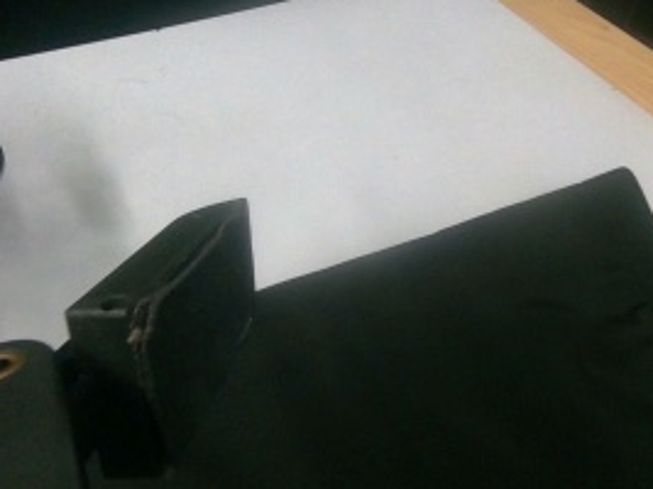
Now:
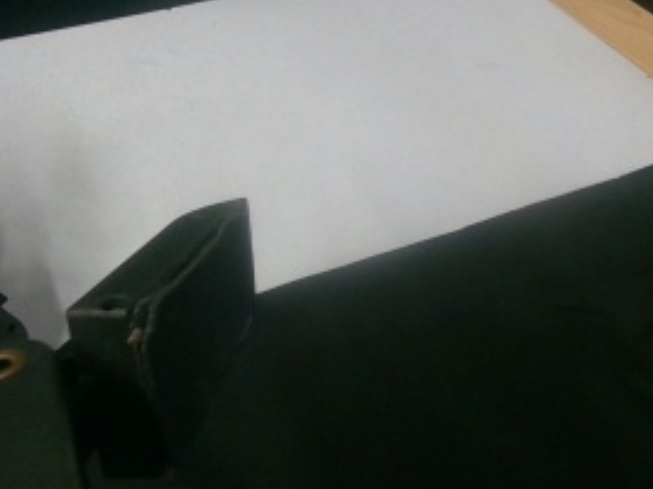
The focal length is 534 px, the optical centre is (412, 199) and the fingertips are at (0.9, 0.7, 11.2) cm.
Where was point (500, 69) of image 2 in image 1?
[474, 83]
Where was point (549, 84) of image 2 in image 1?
[519, 96]
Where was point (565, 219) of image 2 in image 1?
[538, 220]
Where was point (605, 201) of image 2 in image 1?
[572, 204]
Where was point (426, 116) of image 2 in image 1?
[405, 126]
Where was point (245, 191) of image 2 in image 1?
[242, 194]
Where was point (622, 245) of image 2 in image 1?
[586, 244]
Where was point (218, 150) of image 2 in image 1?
[209, 161]
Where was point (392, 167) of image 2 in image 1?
[376, 174]
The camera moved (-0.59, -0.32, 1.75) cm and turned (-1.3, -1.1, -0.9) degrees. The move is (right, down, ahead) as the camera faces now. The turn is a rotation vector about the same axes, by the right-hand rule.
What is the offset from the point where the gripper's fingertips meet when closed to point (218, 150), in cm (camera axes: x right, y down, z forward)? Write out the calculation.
Match in image 1: (209, 161)
Lens distortion: small
Without the rotation = (209, 161) rotated by (1.3, 1.1, 0.9) degrees = (221, 146)
Shift in y = 146 − 150 = -4 px, too small to triangulate
Depth ≈ 26.9 cm
Right of the camera = (x − centre x) × depth / focal length = (218 − 412) × 26.9 / 534 = -9.8 cm
Down from the camera = (y − centre y) × depth / focal length = (150 − 199) × 26.9 / 534 = -2.5 cm
Offset = (right, down, depth) − fingertips = (-9.8, -2.5, 26.9) − (0.9, 0.7, 11.2) = (-10.7, -3.2, 15.7) cm
Between the fingers? no
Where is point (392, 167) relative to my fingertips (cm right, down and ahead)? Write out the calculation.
Match in image 1: (376, 174)
Lens distortion: small
Without the rotation = (376, 174) rotated by (1.3, 1.1, 0.9) degrees = (387, 161)
Shift in y = 161 − 167 = -6 px, too small to triangulate
Depth ≈ 26.9 cm
Right of the camera = (x − centre x) × depth / focal length = (392 − 412) × 26.9 / 534 = -1.0 cm
Down from the camera = (y − centre y) × depth / focal length = (167 − 199) × 26.9 / 534 = -1.6 cm
Offset = (right, down, depth) − fingertips = (-1.0, -1.6, 26.9) − (0.9, 0.7, 11.2) = (-1.9, -2.3, 15.7) cm
Between the fingers? no
